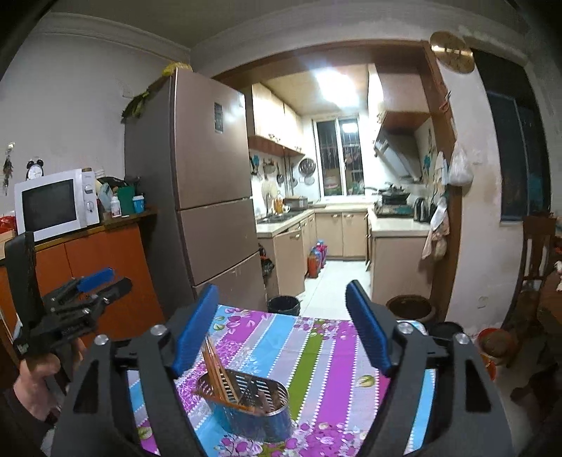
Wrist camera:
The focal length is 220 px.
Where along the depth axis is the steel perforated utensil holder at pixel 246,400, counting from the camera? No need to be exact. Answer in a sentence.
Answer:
Measured from the camera, the steel perforated utensil holder at pixel 246,400 is 30 cm away.
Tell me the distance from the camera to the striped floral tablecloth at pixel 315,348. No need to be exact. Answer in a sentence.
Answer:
The range from the camera to the striped floral tablecloth at pixel 315,348 is 52 cm.
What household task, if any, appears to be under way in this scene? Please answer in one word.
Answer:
Tidying
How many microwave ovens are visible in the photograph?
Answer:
There is one microwave oven visible.
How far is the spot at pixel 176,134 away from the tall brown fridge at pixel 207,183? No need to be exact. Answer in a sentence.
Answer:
Going straight from the spot at pixel 176,134 to the tall brown fridge at pixel 207,183 covers 28 cm.
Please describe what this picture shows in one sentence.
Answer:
A black and blue gripper is positioned over a table with a colourful striped floral covering and a basket-like container of sticks, with a refrigerator and a kitchen in the background.
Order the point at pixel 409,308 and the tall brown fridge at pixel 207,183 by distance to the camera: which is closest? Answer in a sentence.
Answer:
Comparing the point at pixel 409,308 with the tall brown fridge at pixel 207,183, the nearer to the camera is the tall brown fridge.
